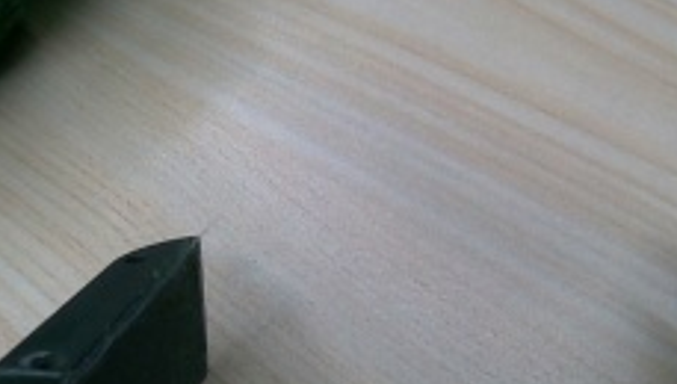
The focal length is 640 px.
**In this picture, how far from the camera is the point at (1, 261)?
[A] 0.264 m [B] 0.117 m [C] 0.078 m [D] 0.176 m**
B

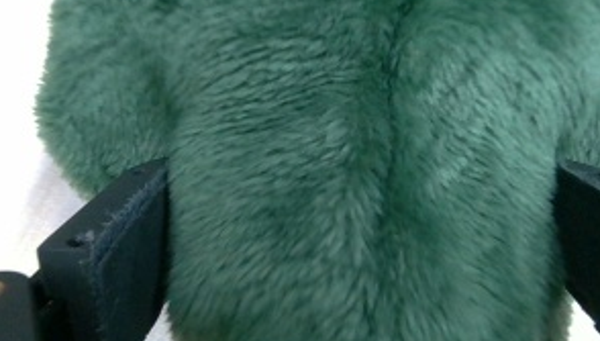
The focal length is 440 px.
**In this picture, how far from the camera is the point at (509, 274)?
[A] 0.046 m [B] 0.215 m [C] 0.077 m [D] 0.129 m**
C

